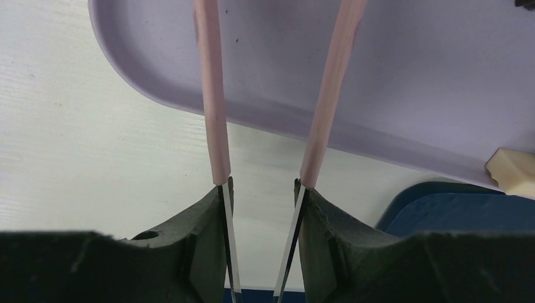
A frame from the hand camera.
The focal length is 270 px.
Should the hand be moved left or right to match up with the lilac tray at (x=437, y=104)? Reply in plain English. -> Should be right.
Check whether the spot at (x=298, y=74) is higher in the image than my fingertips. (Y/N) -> Y.
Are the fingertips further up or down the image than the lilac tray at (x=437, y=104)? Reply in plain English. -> In the image, the fingertips appear further down.
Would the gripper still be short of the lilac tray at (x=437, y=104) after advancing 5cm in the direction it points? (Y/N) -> N
